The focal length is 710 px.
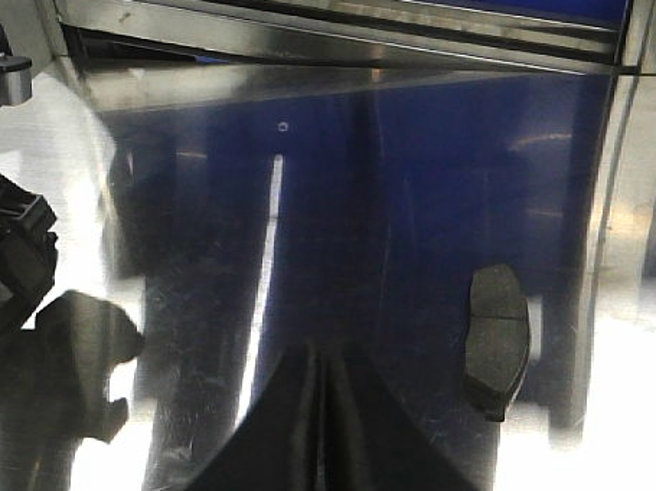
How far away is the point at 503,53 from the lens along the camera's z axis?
2.260ft

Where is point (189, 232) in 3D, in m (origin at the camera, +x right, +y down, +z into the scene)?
(-0.100, -0.009, 0.514)

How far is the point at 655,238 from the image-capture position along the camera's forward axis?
48.3 centimetres

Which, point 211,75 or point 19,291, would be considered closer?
point 19,291

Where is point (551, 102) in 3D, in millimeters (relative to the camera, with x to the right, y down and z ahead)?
(197, -126, 628)

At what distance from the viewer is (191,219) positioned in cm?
52.6

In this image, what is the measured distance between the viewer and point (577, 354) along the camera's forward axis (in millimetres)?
409

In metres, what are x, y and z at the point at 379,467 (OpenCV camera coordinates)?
(0.006, 0.025, 0.080)

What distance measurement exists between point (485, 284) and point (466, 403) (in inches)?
3.25

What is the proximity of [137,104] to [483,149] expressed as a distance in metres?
0.32

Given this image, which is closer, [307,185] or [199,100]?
[307,185]

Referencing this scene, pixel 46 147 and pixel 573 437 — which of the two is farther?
pixel 46 147

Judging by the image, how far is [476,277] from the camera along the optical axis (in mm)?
444

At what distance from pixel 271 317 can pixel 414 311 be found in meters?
0.09

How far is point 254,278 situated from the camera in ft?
1.55

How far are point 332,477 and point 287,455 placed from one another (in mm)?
20

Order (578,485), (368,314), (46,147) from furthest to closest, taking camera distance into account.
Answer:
1. (46,147)
2. (368,314)
3. (578,485)

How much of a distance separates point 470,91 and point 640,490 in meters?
0.40

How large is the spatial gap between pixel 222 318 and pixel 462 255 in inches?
6.47

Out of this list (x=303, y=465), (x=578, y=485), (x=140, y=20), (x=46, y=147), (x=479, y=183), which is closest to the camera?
(x=303, y=465)

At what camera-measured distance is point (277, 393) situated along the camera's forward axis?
9.8 centimetres

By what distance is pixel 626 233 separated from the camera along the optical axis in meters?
0.49

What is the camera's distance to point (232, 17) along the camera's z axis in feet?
2.30
